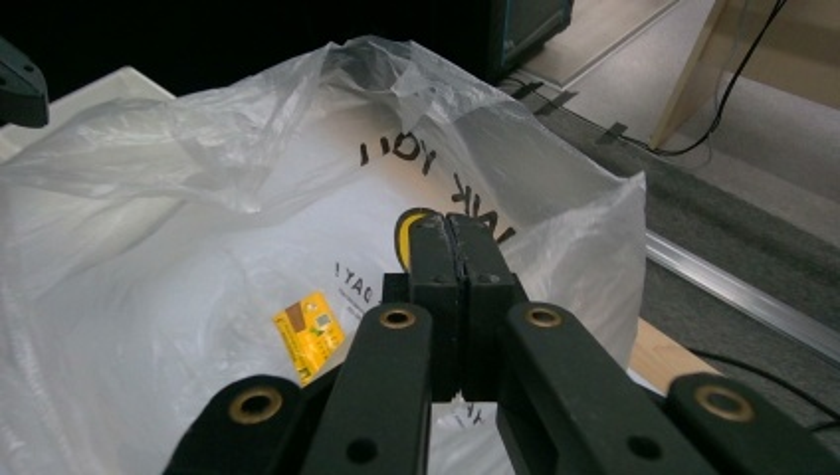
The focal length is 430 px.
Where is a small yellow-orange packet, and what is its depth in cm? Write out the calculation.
Location: (310, 335)
Opposite edges: (287, 349), (339, 323)
Apparent size = sqrt((339 - 287)^2 + (349 - 323)^2) = 58 px
Actual size: about 3.9 cm
Depth = focal length * actual size / apparent size = 430 * 3.9 / 58 = 28.9 cm
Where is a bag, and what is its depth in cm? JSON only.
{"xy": [199, 297], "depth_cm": 42.3}
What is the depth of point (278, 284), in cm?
43.3
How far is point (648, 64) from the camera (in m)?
1.84
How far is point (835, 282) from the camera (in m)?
1.15
